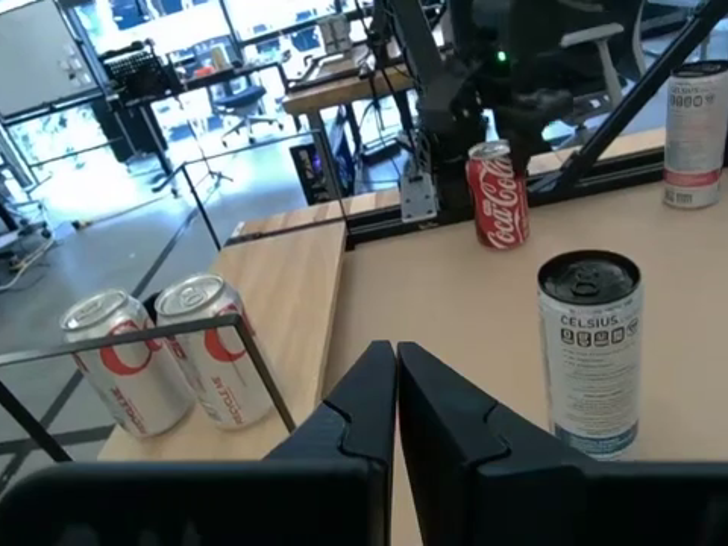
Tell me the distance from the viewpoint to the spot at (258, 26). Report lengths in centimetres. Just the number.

369.5

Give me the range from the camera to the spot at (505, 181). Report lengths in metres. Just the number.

0.571

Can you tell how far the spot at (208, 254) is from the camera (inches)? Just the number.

112.4

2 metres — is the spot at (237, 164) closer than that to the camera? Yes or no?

No.

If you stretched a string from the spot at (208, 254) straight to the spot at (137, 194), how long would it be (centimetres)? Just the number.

176.3

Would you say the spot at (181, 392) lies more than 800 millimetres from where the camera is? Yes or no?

No.

